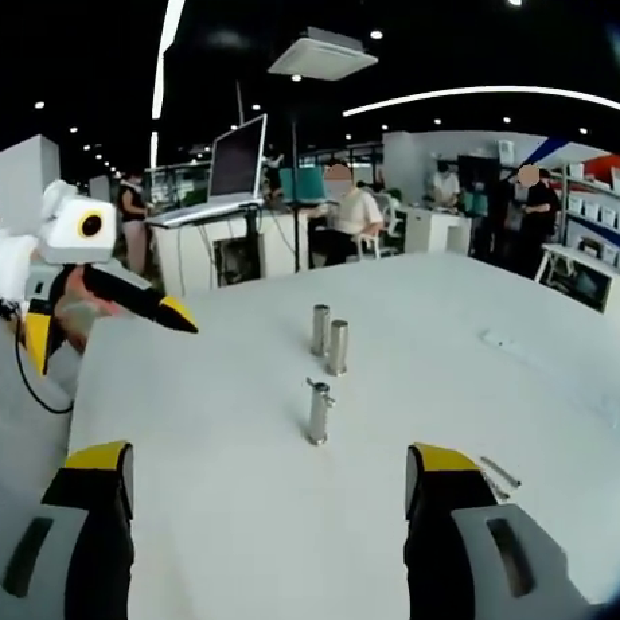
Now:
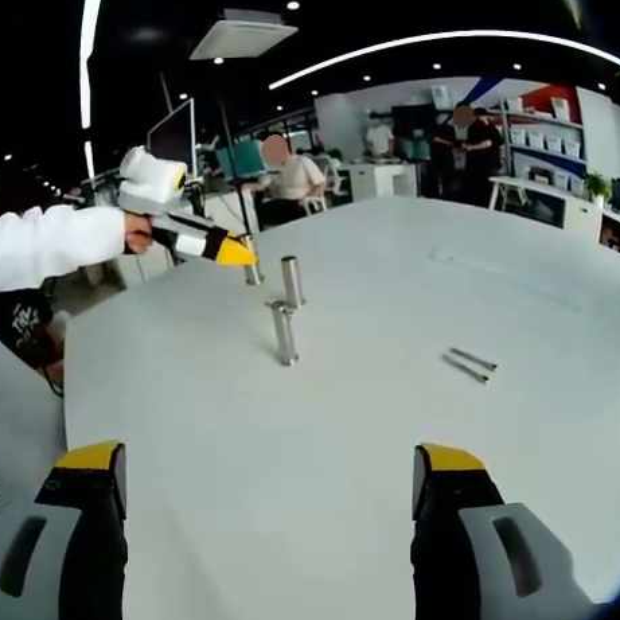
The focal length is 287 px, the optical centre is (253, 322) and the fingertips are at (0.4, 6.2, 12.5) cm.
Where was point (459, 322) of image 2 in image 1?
[492, 422]
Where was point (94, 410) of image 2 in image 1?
[107, 433]
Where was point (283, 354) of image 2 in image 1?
[311, 431]
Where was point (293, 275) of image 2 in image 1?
[341, 341]
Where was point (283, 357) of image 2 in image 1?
[311, 434]
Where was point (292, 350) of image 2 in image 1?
[322, 429]
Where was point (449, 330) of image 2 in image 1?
[481, 430]
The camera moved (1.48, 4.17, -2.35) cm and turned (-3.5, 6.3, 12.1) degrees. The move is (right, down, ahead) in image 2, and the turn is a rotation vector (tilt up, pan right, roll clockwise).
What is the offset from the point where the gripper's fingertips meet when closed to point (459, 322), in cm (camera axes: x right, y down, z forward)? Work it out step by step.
In image 1: (492, 422)
Lens distortion: too large to triangulate
Depth ≈ 25.9 cm
Right of the camera ≈ 22.7 cm
Down from the camera ≈ -0.1 cm
From the fingertips = (right, down, depth) − fingertips = (22.7, -0.1, 25.9) − (0.4, 6.2, 12.5) = (22.3, -6.3, 13.4) cm
Would closing now pinch that exact spot? no
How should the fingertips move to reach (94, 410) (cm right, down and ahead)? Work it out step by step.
In image 1: (107, 433)
Lens distortion: too large to triangulate
Depth ≈ 26.3 cm
Right of the camera ≈ -17.0 cm
Down from the camera ≈ 9.4 cm
From the fingertips = (right, down, depth) − fingertips = (-17.0, 9.4, 26.3) − (0.4, 6.2, 12.5) = (-17.4, 3.2, 13.8) cm
Would closing now pinch that exact spot? no
